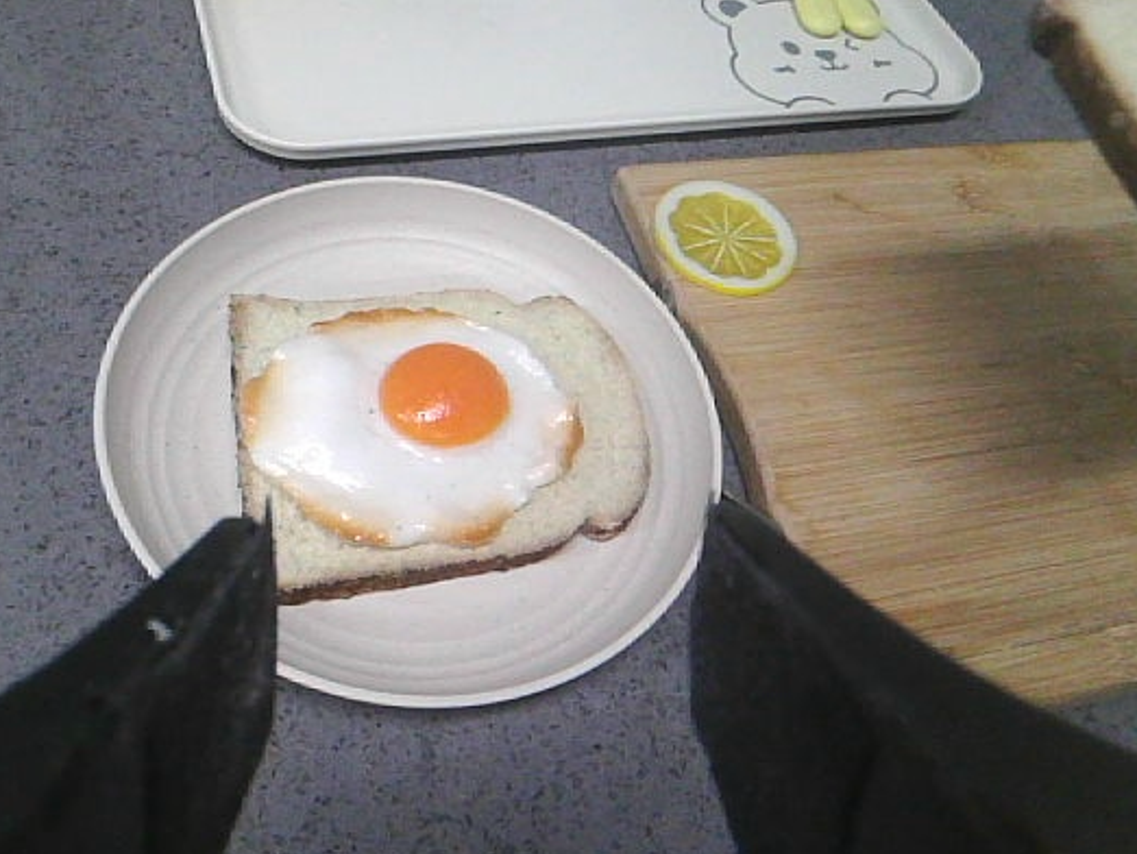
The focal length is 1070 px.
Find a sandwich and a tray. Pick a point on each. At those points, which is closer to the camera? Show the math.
Sandwich: pixel (425, 428), depth ≈ 33.4 cm
Tray: pixel (547, 7), depth ≈ 52.6 cm
Comparison: 33.4 < 52.6
Closer: sandwich
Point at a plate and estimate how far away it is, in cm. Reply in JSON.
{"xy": [175, 401], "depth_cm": 34.7}
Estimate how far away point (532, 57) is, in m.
0.50
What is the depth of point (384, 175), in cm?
43.8
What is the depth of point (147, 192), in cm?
41.0
